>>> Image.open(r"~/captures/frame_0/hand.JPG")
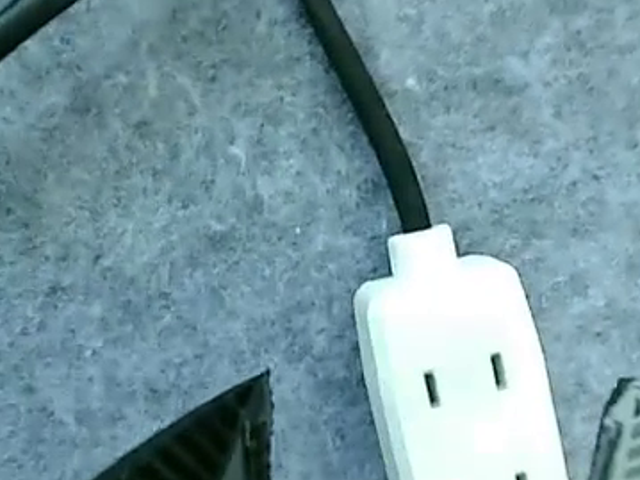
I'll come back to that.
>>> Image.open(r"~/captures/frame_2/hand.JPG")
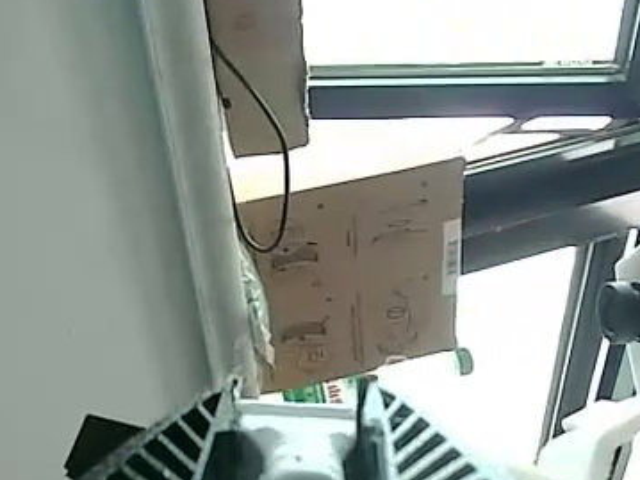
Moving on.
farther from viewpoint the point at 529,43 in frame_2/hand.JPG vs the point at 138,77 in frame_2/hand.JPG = the point at 529,43 in frame_2/hand.JPG
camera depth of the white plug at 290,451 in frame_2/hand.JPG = 12 cm
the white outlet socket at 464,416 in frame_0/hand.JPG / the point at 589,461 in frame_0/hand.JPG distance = 4 cm
